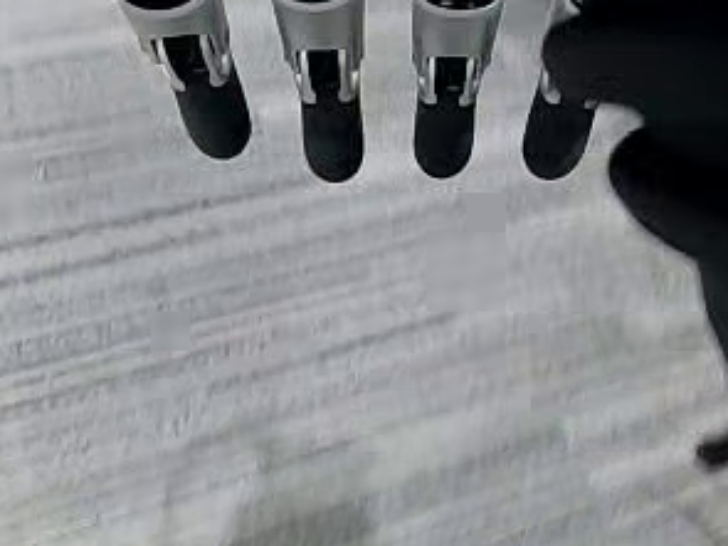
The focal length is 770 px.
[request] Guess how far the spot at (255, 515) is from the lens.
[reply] The camera is 21.2 inches from the spot at (255, 515).
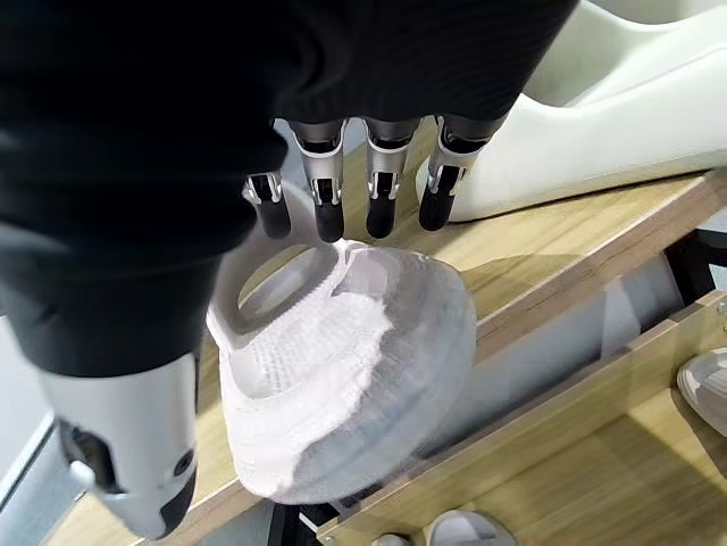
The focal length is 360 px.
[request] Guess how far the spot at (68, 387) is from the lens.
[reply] The camera is 2.5 inches from the spot at (68, 387).
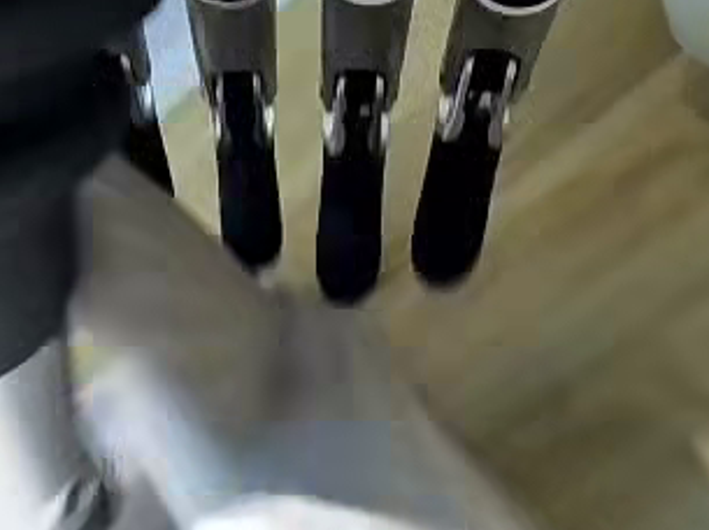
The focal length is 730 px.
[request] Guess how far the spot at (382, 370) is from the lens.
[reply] The camera is 6.3 inches from the spot at (382, 370).
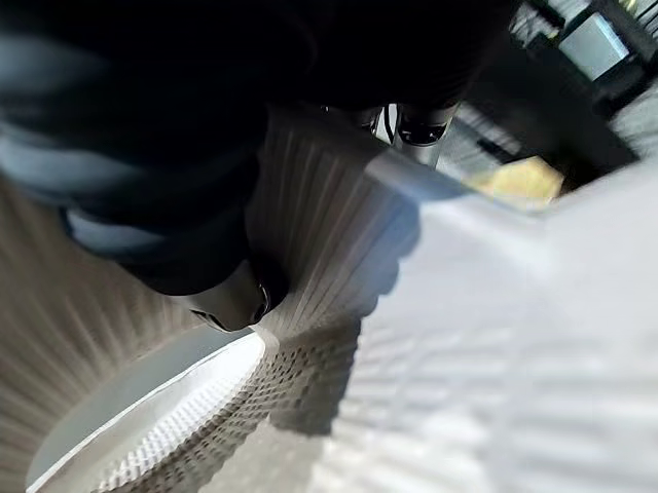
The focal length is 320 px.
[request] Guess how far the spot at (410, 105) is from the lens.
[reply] The camera is 4.0 inches from the spot at (410, 105).
